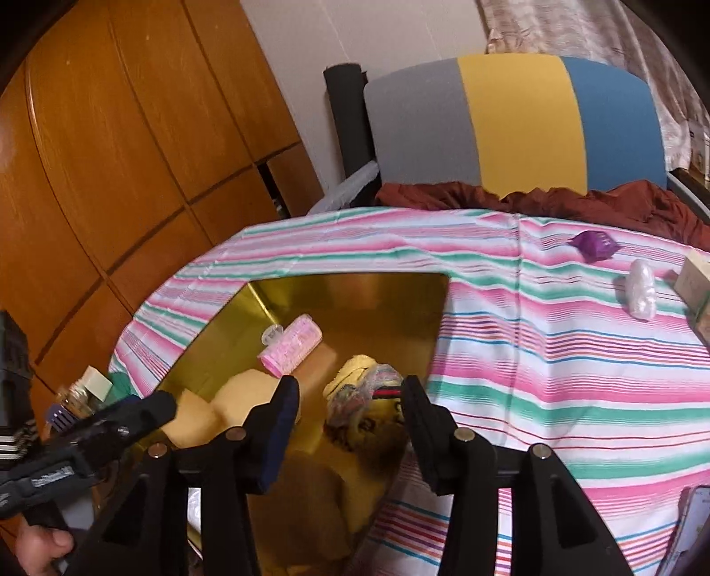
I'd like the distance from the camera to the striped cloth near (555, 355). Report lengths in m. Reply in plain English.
The striped cloth near (555, 355) sits 0.183 m from the camera.
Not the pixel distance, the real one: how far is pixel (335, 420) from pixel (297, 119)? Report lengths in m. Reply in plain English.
The distance of pixel (335, 420) from pixel (297, 119) is about 1.488 m.
